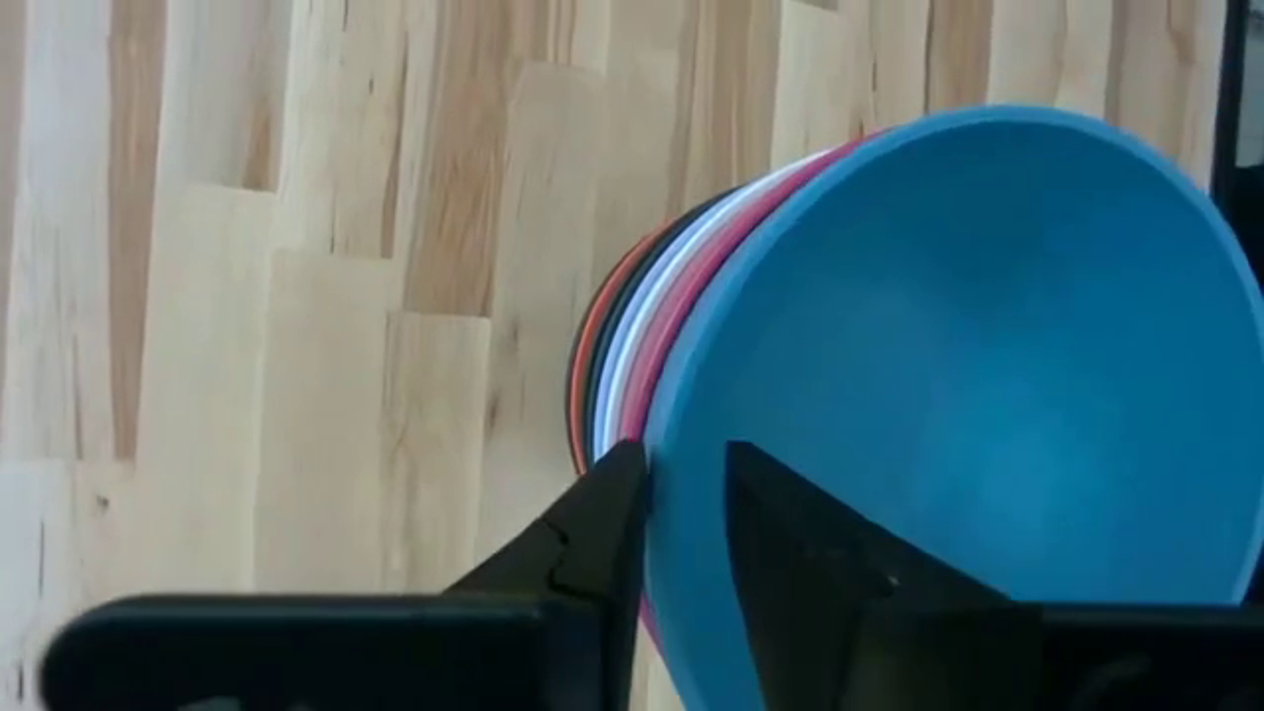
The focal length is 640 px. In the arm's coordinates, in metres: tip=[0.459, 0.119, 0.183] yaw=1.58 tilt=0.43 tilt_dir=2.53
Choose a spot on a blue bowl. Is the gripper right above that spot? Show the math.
Blue bowl: pixel (972, 332)
Going straight down, the gripper lands at: (550, 402)
Offset right in the picture ≈ 0.095 m
Offset up in the picture ≈ 0.027 m
Picture right, in the arm's axes = (cos(yaw), sin(yaw)) = (cos(1.58), sin(1.58)) = (-0.009, 1.000)
Picture up, in the arm's axes = (-sin(yaw), cos(yaw)) = (-1.000, -0.009)
Move = offset right · picture right + offset up · picture up = 0.095 · (-0.009, 1.000) + 0.027 · (-1.000, -0.009) = (-0.028, 0.095) m
Target = tip + move = (0.459, 0.119) + (-0.028, 0.095) = (0.431, 0.214) m
Distance to move = √((-0.028)² + 0.095²) = 0.099 m
Lined up (within 0.02 m)? 0.099 ≥ 0.02, so no
